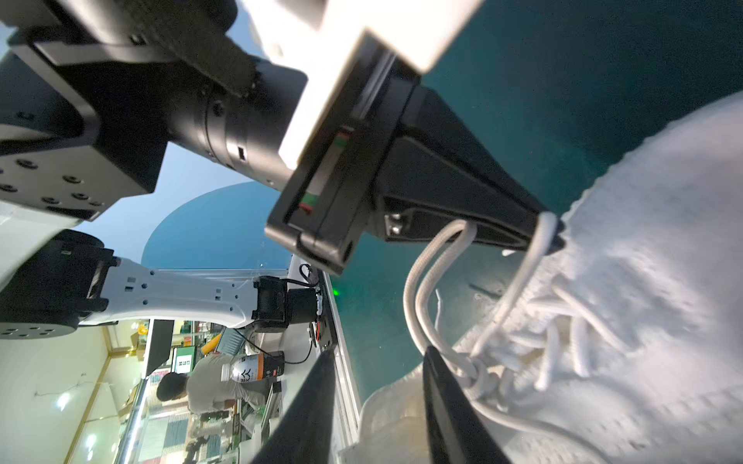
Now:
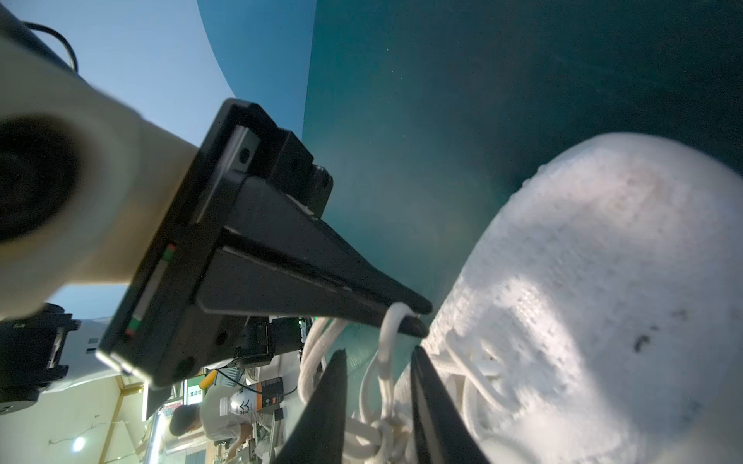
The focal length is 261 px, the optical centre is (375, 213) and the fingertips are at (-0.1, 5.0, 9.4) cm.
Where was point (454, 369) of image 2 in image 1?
[563, 310]
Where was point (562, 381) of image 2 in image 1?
[692, 321]
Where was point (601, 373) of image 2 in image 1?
[734, 315]
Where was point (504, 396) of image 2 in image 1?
[622, 334]
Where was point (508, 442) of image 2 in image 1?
[613, 384]
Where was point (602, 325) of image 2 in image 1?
out of view
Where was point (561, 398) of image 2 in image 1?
[694, 335]
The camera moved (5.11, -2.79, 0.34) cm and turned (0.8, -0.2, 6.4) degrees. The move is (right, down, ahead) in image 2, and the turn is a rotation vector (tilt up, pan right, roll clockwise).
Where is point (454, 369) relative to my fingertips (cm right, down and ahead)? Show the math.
In image 1: (563, 310)
Lens distortion: small
Corrected for the turn = (563, 310) rotated by (-0.8, 0.2, -6.4) degrees = (575, 293)
Parallax in x = 575 - 454 = 121 px
Pixels from centre = 575 - 375 = 200 px
Depth = (focal length * move right - pixels from centre * move ahead) / parallax = (261 * 5.11 - 200 * 0.34) / 121 = (1333.71 - 68) / 121 = 1265.71 / 121 = 10.5 cm
Right of the camera: about 3.2 cm
Down from the camera: about 6.0 cm
From the fingertips = (right, down, depth) - fingertips = (3.2, 6.0, 10.5) - (-0.1, 5.0, 9.4) = (3.3, 1.0, 1.1) cm
Between the fingers? maybe
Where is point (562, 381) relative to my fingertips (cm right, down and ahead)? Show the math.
In image 1: (692, 321)
Lens distortion: small
Corrected for the turn = (692, 321) rotated by (-0.8, 0.2, -6.4) degrees = (706, 289)
Parallax in x = 706 - 562 = 144 px
Pixels from centre = 706 - 375 = 331 px
Depth = (focal length * move right - pixels from centre * move ahead) / parallax = (261 * 5.11 - 331 * 0.34) / 144 = (1333.71 - 112.54) / 144 = 1221.17 / 144 = 8.5 cm
Right of the camera: about 6.1 cm
Down from the camera: about 5.2 cm
From the fingertips = (right, down, depth) - fingertips = (6.1, 5.2, 8.5) - (-0.1, 5.0, 9.4) = (6.2, 0.2, -0.9) cm
Between the fingers? no
